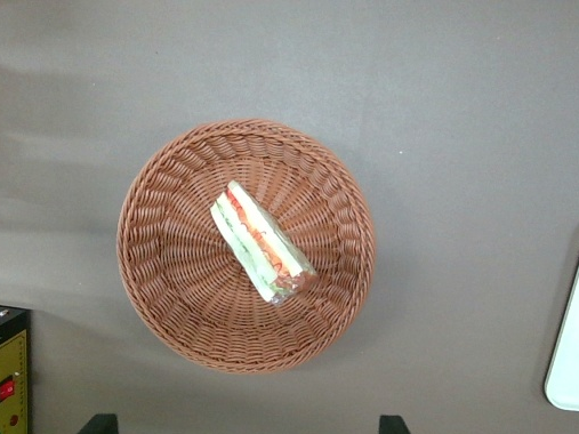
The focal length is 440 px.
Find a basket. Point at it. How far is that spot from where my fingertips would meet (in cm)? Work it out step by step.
Where the fingertips would meet: pixel (252, 422), depth ≈ 16.3 cm
Basket: pixel (189, 288), depth ≈ 55.6 cm
Forward = object depth − fingertip depth = 55.6 − 16.3 = 39.3 cm
Right of the fingertips ≈ -10.8 cm
Down from the fingertips ≈ -4.2 cm
Straight-line distance = √(forward² + right² + down²) = √(39.3² + (-10.8)² + (-4.2)²) = 41.0 cm
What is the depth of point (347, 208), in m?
0.497
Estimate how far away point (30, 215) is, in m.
0.549
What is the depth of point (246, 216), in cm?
47.4
